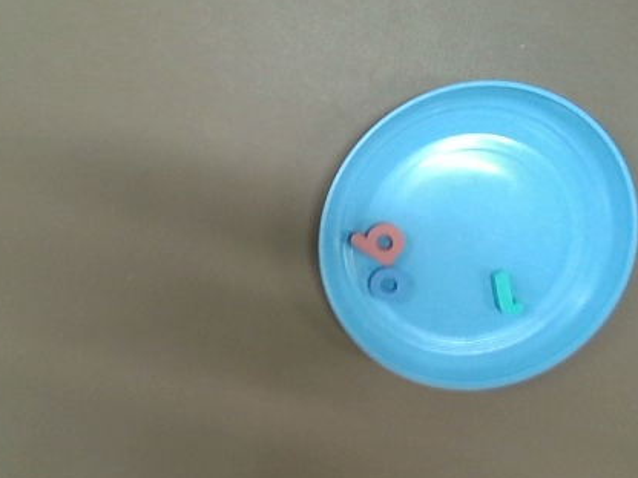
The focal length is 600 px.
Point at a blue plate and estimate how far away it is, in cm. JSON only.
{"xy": [494, 193], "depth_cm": 38.4}
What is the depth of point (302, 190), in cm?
39.5
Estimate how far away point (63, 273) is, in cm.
42.1
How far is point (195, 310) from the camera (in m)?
0.42
